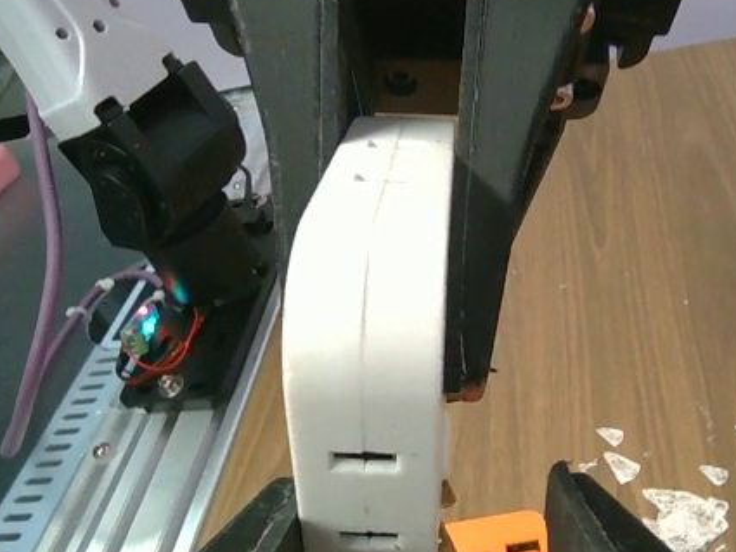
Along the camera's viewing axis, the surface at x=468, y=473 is 31.3 cm out.
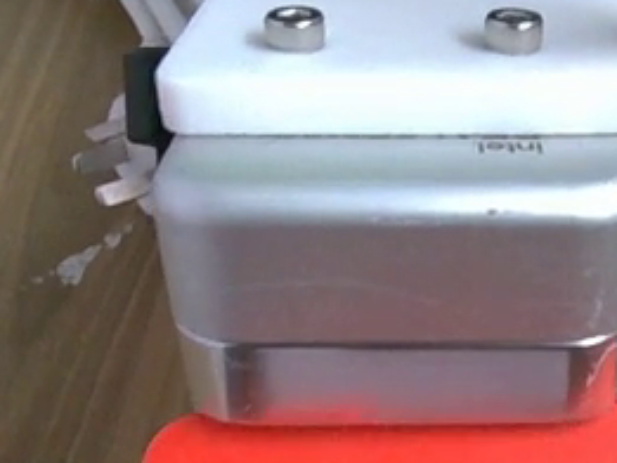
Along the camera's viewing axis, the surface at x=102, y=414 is 24.5 cm out.
